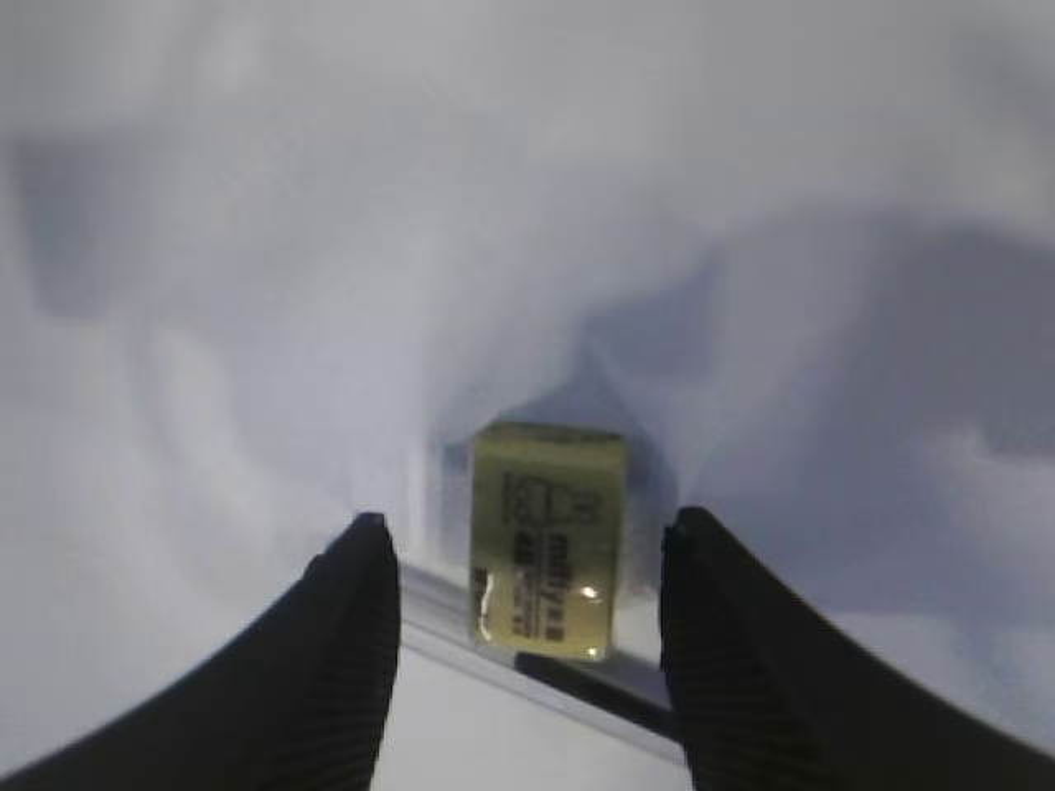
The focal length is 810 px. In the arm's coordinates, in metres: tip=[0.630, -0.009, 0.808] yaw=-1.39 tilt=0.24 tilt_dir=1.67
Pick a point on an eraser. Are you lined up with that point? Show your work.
Eraser: at (548, 542)
Spot straight below the gripper: (523, 533)
Offset right in the picture ≈ 0.004 m
Offset up in the picture ≈ 0.002 m
Picture right, in the arm's axes = (cos(yaw), sin(yaw)) = (cos(-1.39), sin(-1.39)) = (0.180, -0.984)
Picture up, in the arm's axes = (-sin(yaw), cos(yaw)) = (0.984, 0.180)
Move = offset right · picture right + offset up · picture up = 0.004 · (0.180, -0.984) + 0.002 · (0.984, 0.180) = (0.003, -0.004) m
New position = tip + move = (0.630, -0.009) + (0.003, -0.004) = (0.633, -0.013) m
Distance to move = √(0.003² + (-0.004)²) = 0.005 m
Lined up (within 0.02 m)? 0.005 < 0.02, so yes
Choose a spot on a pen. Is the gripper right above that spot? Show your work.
Pen: at (577, 678)
Spot straight below the gripper: (523, 533)
Offset right in the picture ≈ 0.009 m
Offset up in the picture ≈ -0.029 m
Picture right, in the arm's axes = (cos(yaw), sin(yaw)) = (cos(-1.39), sin(-1.39)) = (0.180, -0.984)
Picture up, in the arm's axes = (-sin(yaw), cos(yaw)) = (0.984, 0.180)
Move = offset right · picture right + offset up · picture up = 0.009 · (0.180, -0.984) + (-0.029) · (0.984, 0.180) = (-0.027, -0.014) m
New position = tip + move = (0.630, -0.009) + (-0.027, -0.014) = (0.603, -0.023) m
Distance to move = √((-0.027)² + (-0.014)²) = 0.030 m
Lined up (within 0.02 m)? 0.030 ≥ 0.02, so no
